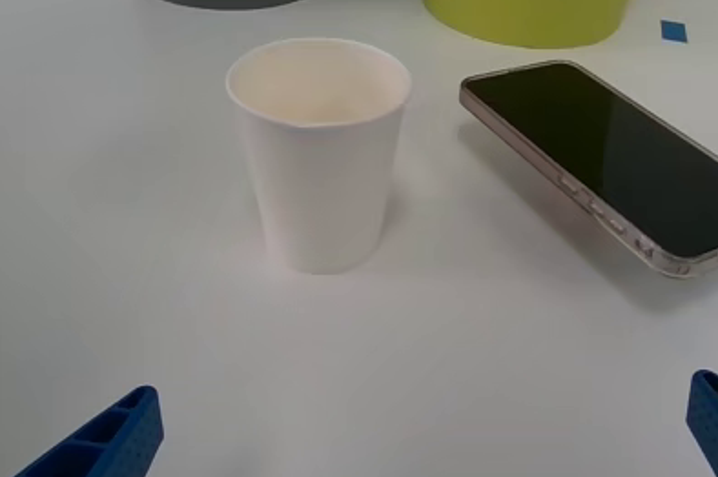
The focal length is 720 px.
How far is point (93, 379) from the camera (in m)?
0.257
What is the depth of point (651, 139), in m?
0.350
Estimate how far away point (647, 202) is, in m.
0.307
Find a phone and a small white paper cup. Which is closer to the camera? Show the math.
Phone: pixel (669, 201), depth ≈ 31.0 cm
Small white paper cup: pixel (319, 141), depth ≈ 25.7 cm
Compare the depths: 25.7 < 31.0
Closer to the camera: small white paper cup
